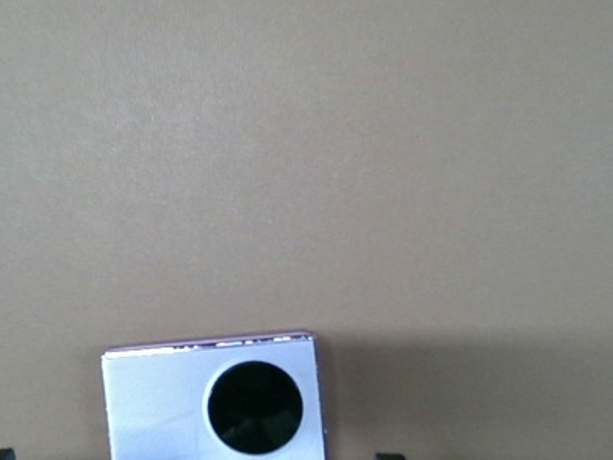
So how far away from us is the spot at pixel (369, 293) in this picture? Around 22.1cm.
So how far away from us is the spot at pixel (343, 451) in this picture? Around 21.8cm.
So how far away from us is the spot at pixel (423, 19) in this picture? Around 22.6cm.
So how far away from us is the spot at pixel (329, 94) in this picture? Around 22.3cm.
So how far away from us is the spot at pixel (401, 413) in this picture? Around 22.0cm.
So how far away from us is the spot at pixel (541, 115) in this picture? Around 22.7cm.
